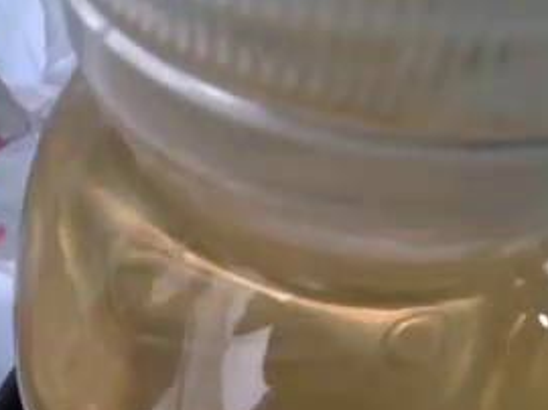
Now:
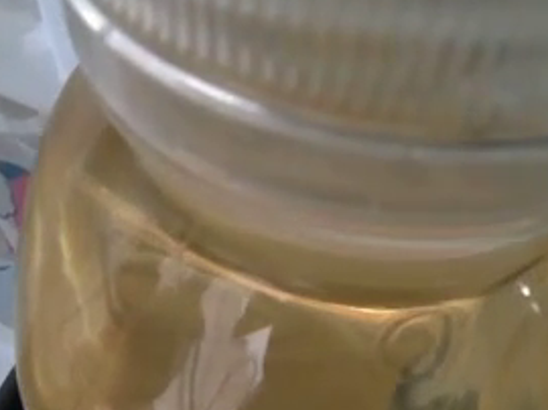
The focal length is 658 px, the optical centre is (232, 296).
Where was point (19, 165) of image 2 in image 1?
out of view
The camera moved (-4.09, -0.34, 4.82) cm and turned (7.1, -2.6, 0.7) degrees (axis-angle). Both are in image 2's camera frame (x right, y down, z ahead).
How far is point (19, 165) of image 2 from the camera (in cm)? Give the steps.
Same point in image 1: out of view, so can't triangulate
Estimated depth ≈ 31.8 cm
